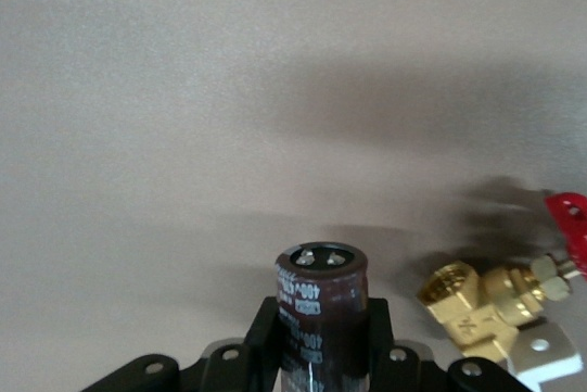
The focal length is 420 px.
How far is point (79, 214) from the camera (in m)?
0.177
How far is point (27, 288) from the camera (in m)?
0.185
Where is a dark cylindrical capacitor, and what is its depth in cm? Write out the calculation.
Pixel: (321, 276)
Endpoints: (284, 339), (366, 336)
Apparent size = √((366 - 284)² + (339 - 336)²) = 82 px
Physical size ≈ 2.6 cm
Distance from the camera = focal length · physical size / apparent size = 420 · 2.6 / 82 = 13.3 cm
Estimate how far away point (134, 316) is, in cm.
18.6
